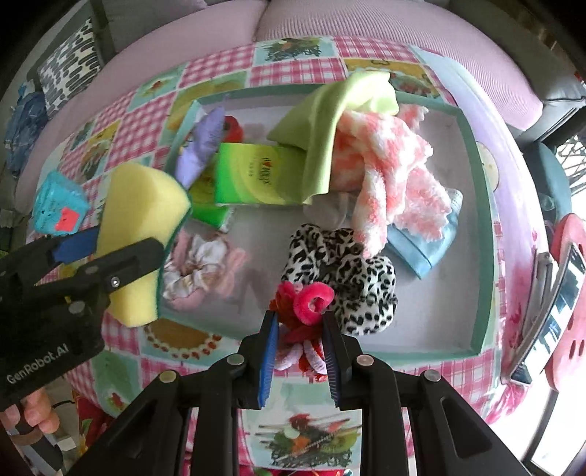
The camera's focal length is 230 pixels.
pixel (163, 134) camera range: 8.9 inches
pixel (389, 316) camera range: 4.9 inches
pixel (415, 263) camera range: 5.7 inches
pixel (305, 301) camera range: 4.4 inches
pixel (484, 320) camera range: 4.9 inches
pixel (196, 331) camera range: 7.2 inches
